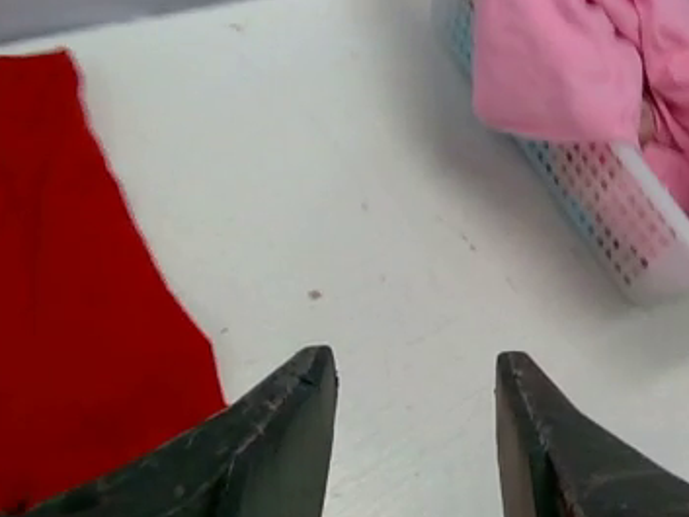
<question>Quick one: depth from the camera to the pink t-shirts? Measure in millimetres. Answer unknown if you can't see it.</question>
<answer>~467 mm.</answer>
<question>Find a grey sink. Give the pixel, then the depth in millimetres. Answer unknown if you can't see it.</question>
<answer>unknown</answer>
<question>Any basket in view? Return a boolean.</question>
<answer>True</answer>
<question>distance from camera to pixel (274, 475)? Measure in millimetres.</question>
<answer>~100 mm.</answer>
